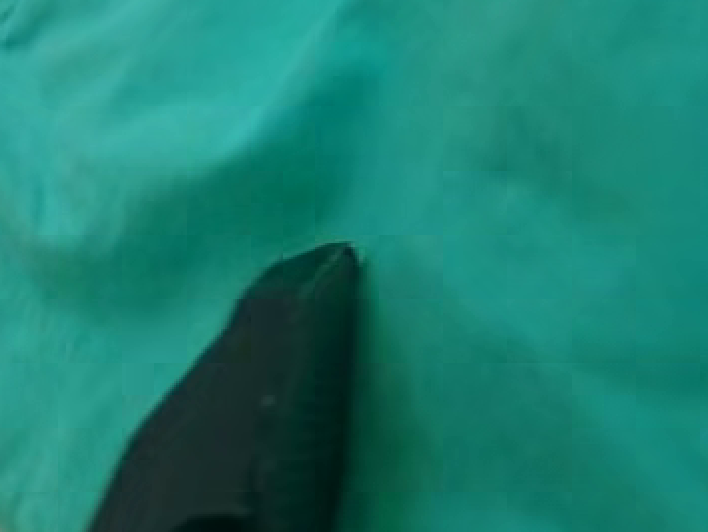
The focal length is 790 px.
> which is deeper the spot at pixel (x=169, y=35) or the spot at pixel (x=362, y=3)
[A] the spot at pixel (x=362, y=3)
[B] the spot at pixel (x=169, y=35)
B
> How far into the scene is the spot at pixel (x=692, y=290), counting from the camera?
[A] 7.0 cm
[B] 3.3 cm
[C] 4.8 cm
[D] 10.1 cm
A
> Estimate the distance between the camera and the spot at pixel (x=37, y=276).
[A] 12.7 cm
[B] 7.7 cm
A
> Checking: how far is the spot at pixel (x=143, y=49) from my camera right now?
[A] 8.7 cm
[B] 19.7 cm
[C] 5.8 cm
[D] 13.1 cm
D
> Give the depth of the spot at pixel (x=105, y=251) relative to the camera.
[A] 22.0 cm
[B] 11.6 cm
B
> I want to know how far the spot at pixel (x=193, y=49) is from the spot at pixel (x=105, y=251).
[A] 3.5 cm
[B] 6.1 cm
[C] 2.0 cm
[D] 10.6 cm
A
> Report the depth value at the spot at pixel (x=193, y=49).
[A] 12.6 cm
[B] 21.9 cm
A
